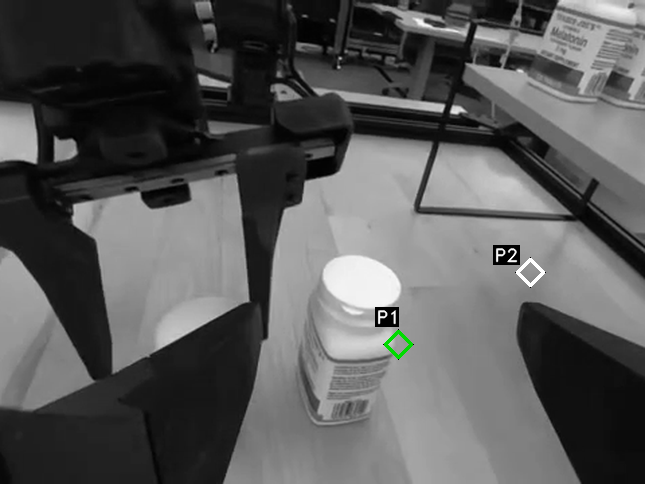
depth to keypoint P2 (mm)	377
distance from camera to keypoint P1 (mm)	285
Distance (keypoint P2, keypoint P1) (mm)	169
